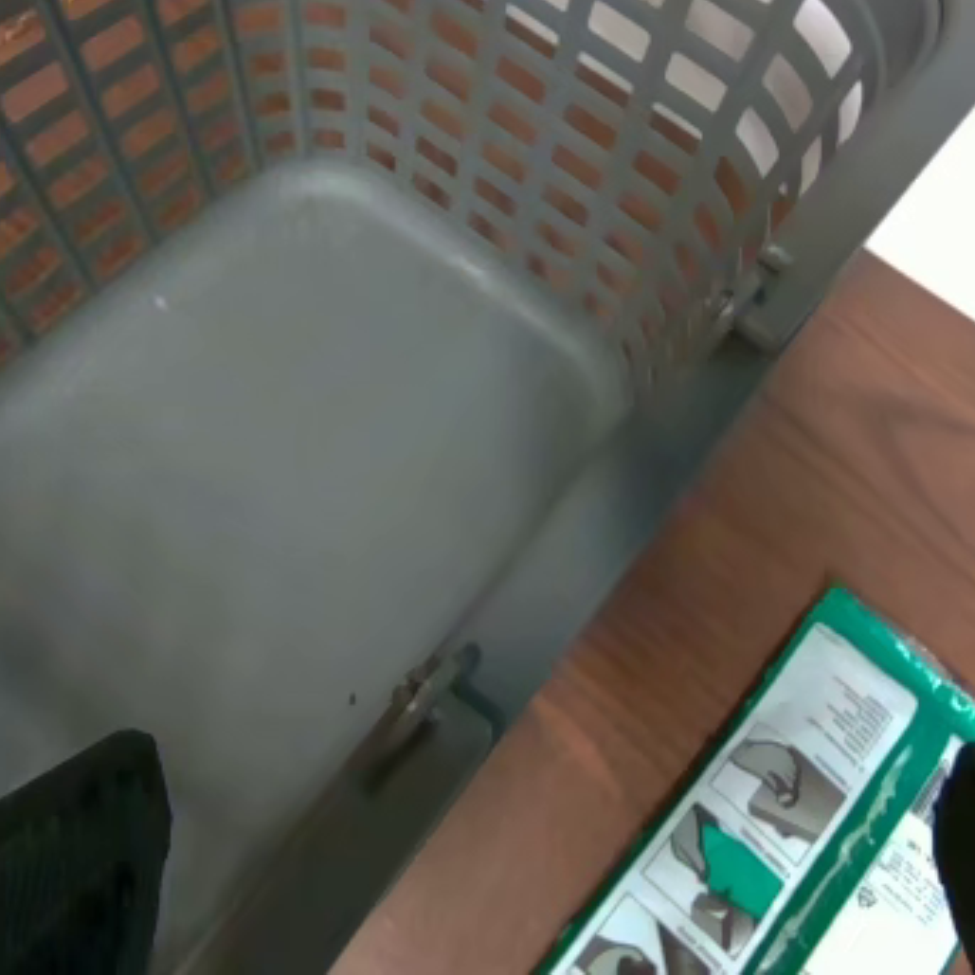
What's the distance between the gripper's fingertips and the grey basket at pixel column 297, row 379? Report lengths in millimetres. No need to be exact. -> 384
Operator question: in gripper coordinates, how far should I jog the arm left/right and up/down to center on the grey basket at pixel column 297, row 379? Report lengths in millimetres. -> 128 left and 89 down
